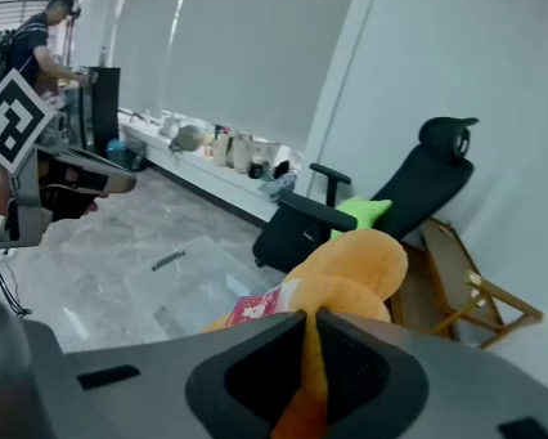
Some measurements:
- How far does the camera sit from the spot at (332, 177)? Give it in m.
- roughly 1.007 metres
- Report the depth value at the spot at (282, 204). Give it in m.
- roughly 0.531 metres
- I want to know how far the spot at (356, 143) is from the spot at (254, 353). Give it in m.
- roughly 1.068 metres
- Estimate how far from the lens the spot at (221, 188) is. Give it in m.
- roughly 1.599 metres
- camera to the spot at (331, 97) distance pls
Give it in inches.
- roughly 35.7 inches
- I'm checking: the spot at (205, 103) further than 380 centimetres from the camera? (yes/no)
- no
